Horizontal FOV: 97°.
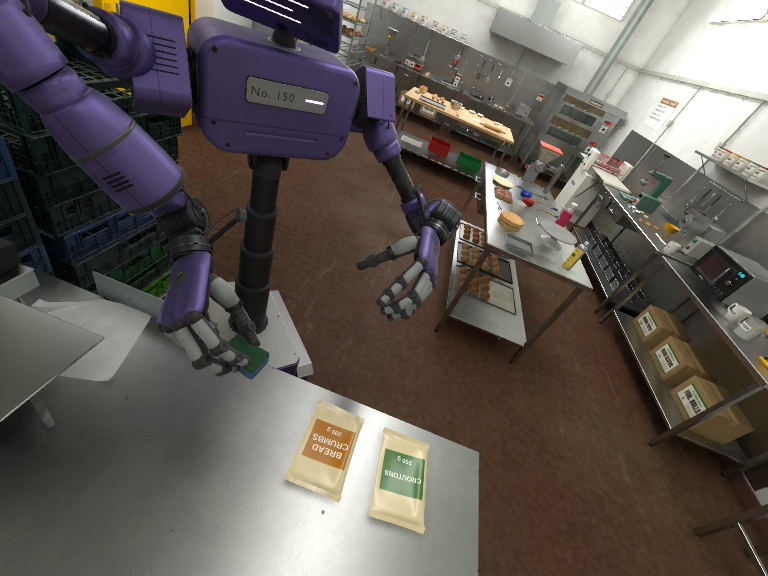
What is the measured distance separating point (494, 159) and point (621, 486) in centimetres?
665.1

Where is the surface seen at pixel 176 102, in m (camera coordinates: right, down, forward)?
(-0.547, -0.489, 0.903)

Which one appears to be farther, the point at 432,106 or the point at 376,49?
the point at 376,49

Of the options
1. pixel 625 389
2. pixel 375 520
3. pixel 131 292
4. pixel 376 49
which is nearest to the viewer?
pixel 375 520

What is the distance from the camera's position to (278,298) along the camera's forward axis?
2243 mm

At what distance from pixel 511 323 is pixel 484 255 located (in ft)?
2.742

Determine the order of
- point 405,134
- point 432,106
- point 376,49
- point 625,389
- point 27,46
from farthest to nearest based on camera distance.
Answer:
point 376,49 > point 405,134 > point 432,106 > point 625,389 > point 27,46

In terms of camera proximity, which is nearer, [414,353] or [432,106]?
[414,353]

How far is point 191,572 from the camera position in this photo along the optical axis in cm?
68.4

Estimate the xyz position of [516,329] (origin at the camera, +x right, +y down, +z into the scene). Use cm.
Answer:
(107.2, 33.6, 277.0)

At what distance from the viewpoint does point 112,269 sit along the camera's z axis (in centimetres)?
152.9

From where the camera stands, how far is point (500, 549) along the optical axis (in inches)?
68.21

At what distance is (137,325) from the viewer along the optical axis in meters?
1.027

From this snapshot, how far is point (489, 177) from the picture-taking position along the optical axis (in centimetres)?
322.8

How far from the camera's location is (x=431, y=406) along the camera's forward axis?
2.228 metres

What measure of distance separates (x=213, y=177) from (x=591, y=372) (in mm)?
3977

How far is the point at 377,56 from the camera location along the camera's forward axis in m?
6.798

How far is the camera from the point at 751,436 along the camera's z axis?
2.596 meters

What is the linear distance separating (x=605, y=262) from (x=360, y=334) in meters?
3.516

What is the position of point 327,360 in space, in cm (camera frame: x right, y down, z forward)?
(-36.7, 47.1, 222.6)

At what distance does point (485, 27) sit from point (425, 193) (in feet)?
14.695

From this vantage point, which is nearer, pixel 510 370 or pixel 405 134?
pixel 510 370

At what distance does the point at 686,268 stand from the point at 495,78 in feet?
19.098
